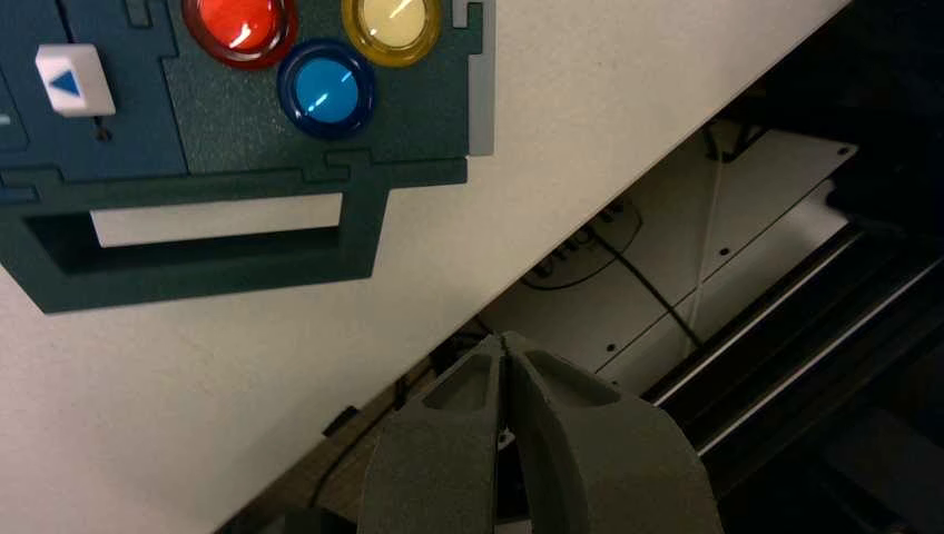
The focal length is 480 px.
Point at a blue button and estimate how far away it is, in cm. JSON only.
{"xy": [325, 86], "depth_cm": 15.9}
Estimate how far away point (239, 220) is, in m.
0.26
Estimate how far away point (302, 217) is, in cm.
27.0
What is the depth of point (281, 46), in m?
0.15
